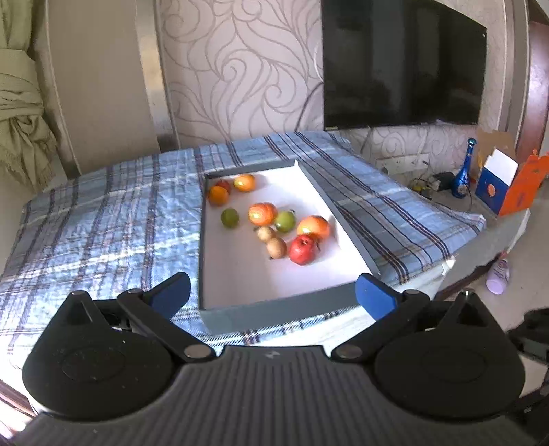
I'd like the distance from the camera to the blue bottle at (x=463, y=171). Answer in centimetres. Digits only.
99.7
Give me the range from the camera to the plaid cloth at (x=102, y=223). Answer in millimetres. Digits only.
414
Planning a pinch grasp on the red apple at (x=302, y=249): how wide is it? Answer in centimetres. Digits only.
3.2
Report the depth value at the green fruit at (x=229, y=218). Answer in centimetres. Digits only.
36.3
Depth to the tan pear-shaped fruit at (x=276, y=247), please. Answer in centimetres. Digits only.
30.2
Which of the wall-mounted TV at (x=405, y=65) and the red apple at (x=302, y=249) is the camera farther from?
wall-mounted TV
